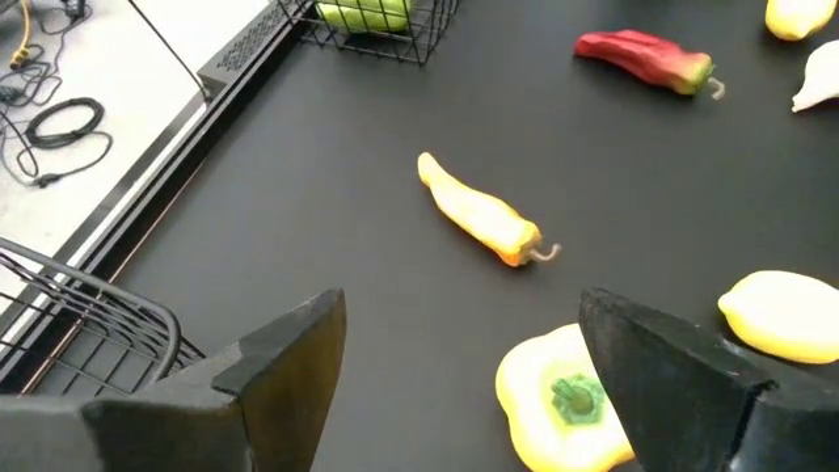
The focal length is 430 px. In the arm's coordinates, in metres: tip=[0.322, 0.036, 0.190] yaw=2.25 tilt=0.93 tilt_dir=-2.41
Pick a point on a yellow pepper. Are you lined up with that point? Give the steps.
Yellow pepper: at (473, 209)
Where the gripper would land, going straight down: (459, 434)
Gap right in the picture: about 0.017 m
Gap up in the picture: about 0.152 m
Picture right, in the arm's axes = (cos(yaw), sin(yaw)) = (cos(2.25), sin(2.25)) = (-0.628, 0.778)
Picture up, in the arm's axes = (-sin(yaw), cos(yaw)) = (-0.778, -0.628)
Move = gap right * picture right + gap up * picture up = 0.017 * (-0.628, 0.778) + 0.152 * (-0.778, -0.628) = (-0.129, -0.082) m
Goal = tip + move = (0.322, 0.036) + (-0.129, -0.082) = (0.193, -0.046) m
Distance to move = sqrt((-0.129)^2 + (-0.082)^2) = 0.153 m
Lined up (within 0.02 m)? 0.153 >= 0.02, so no
